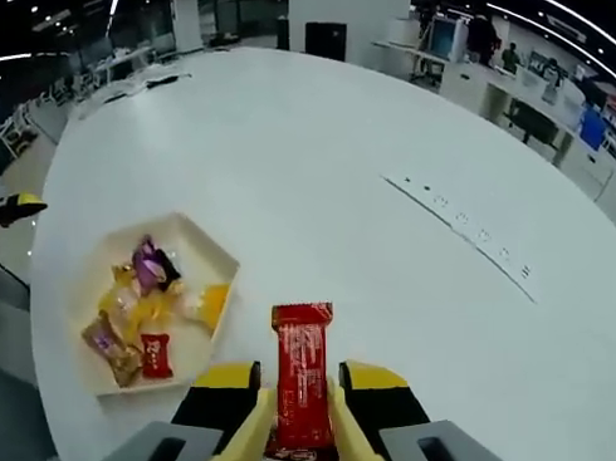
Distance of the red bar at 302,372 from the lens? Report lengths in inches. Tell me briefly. Measured from the camera, the red bar at 302,372 is 5 in away.
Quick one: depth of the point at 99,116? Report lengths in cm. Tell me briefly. The point at 99,116 appears at a camera distance of 71 cm.
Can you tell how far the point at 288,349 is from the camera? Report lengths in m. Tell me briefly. The point at 288,349 has a depth from the camera of 0.13 m.
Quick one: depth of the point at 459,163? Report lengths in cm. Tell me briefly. The camera is separated from the point at 459,163 by 45 cm.
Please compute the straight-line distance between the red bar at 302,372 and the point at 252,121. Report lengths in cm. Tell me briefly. The Euclidean distance from the red bar at 302,372 to the point at 252,121 measures 53 cm.
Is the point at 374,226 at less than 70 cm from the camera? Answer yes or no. Yes
